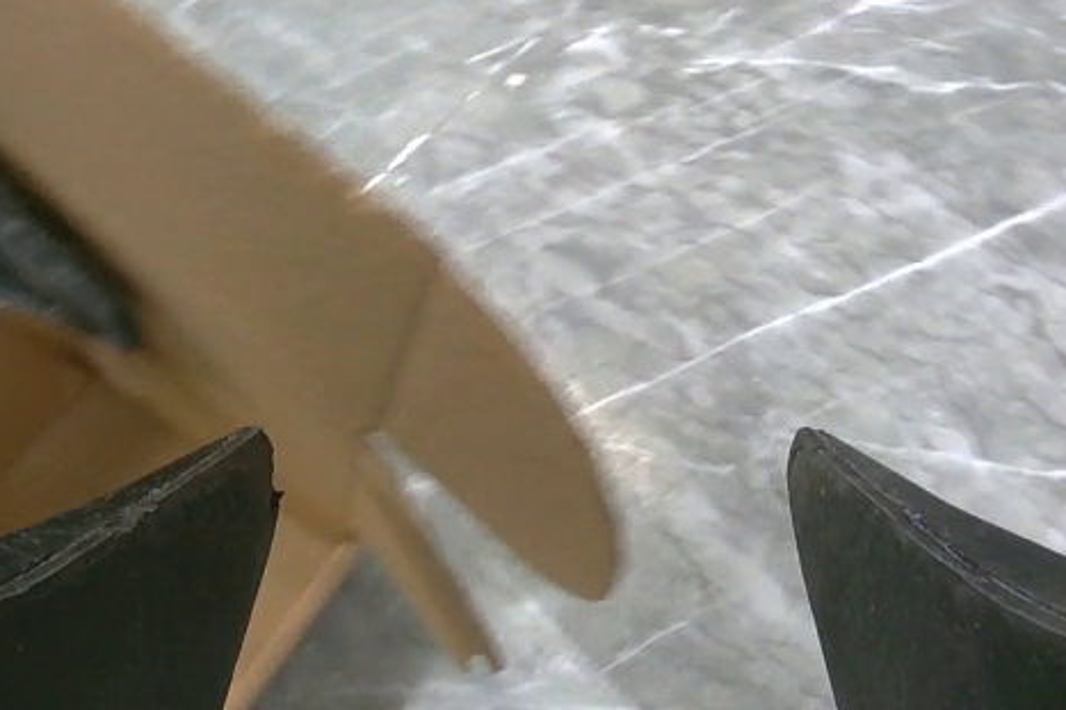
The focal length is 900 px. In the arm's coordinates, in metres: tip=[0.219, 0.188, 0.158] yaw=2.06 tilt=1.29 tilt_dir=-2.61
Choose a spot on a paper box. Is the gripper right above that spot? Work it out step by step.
Paper box: pixel (302, 316)
Going straight down, the gripper lands at: (528, 451)
Error right in the picture ≈ -0.026 m
Error up in the picture ≈ 0.011 m
Picture right, in the arm's axes = (cos(yaw), sin(yaw)) = (cos(2.06), sin(2.06)) = (-0.470, 0.883)
Picture up, in the arm's axes = (-sin(yaw), cos(yaw)) = (-0.883, -0.470)
Move = error right × picture right + error up × picture up = -0.026 × (-0.470, 0.883) + 0.011 × (-0.883, -0.470) = (0.003, -0.028) m
Target = tip + move = (0.219, 0.188) + (0.003, -0.028) = (0.222, 0.160) m
Length of the move = √(0.003² + (-0.028)²) = 0.028 m
Lined up (within 0.02 m)? 0.028 ≥ 0.02, so no
